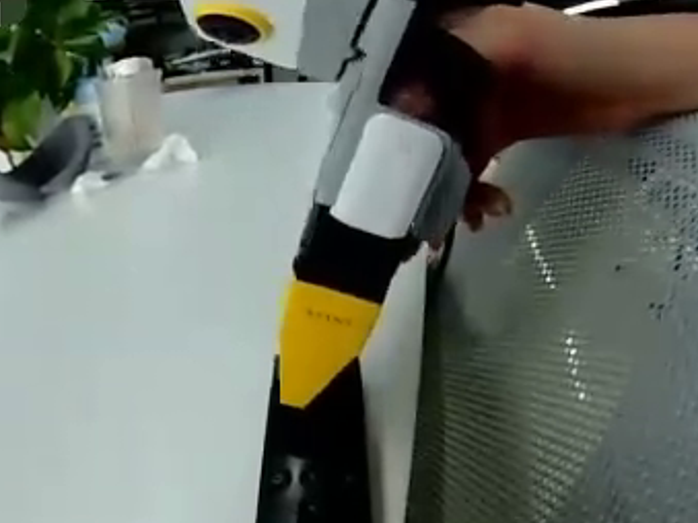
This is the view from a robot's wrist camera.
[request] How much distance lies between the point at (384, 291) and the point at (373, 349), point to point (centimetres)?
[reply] 9.3 centimeters
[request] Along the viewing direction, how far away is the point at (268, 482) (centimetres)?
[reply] 12.0 centimeters
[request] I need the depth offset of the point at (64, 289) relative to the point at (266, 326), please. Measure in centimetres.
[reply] 3.5 centimeters
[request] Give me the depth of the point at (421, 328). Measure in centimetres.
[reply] 22.2 centimeters
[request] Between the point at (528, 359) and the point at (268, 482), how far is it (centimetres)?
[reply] 11.9 centimeters
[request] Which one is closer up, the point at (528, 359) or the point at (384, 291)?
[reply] the point at (384, 291)
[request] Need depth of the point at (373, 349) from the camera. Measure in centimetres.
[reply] 20.6 centimeters
